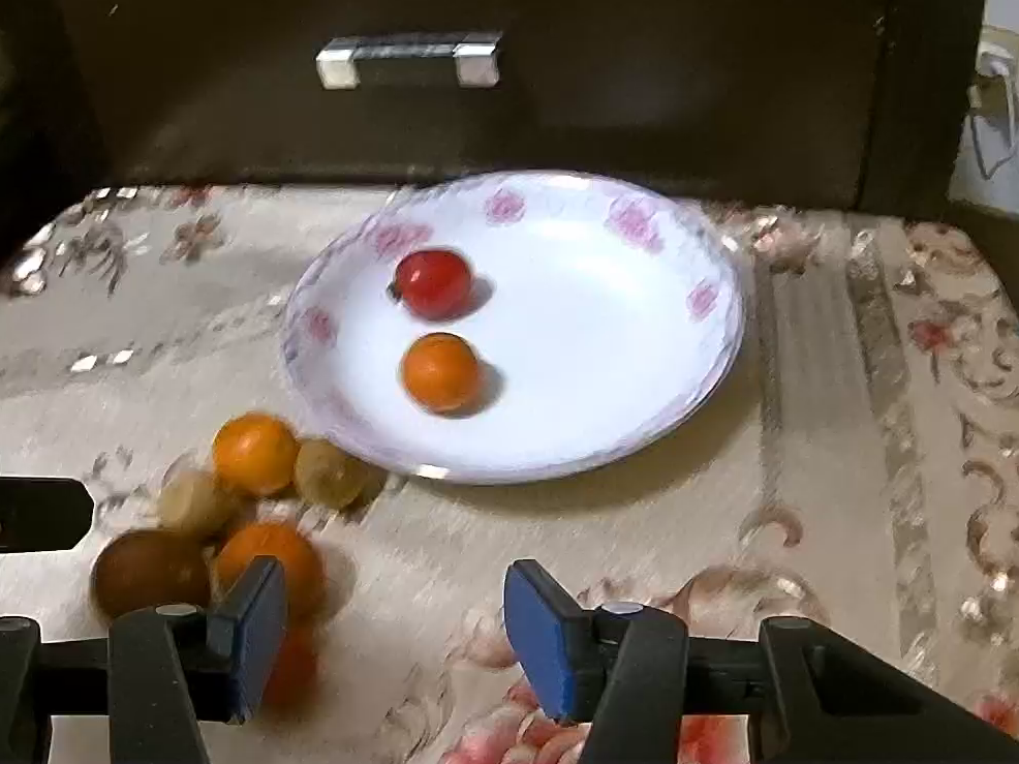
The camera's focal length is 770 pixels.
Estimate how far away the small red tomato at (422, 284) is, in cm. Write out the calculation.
Actual span: about 3.5 cm
Endpoints: (391, 284), (474, 284)
Span in the image = 474 - 391 = 83 px
Distance = focal length * actual span / span in the image = 770 * 3.5 / 83 = 32.5 cm
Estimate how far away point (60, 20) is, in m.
0.394
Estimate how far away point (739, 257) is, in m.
0.326
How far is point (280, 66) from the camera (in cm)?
37.9
